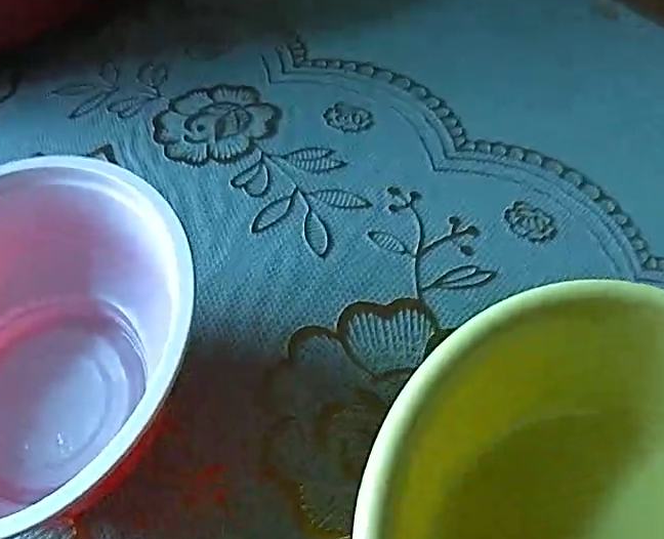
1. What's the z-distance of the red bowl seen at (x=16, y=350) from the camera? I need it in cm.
It's 19.1 centimetres away.
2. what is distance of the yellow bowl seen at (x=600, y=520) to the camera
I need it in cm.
That's 12.7 centimetres.
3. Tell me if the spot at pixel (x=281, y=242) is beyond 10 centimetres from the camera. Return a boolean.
True
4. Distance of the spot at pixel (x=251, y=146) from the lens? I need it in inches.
I'd say 10.2 inches.
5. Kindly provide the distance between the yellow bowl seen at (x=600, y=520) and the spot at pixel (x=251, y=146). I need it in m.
~0.194 metres
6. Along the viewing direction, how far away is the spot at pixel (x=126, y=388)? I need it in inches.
The depth is 7.4 inches.
